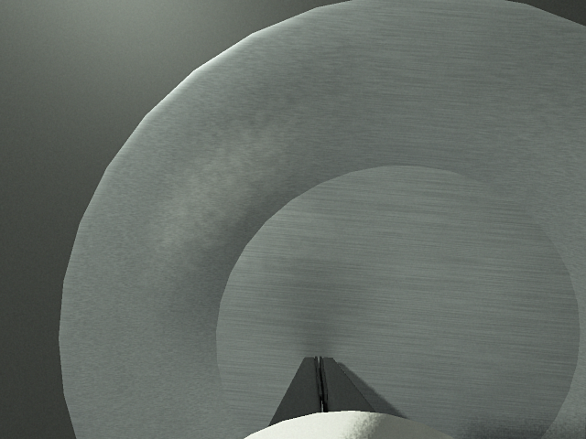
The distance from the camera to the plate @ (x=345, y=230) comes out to 5.4 inches.
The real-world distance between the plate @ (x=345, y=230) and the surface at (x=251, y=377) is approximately 2.8 inches.
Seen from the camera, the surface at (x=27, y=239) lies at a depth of 5.7 inches.
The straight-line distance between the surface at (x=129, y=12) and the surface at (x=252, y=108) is 2.4 inches.
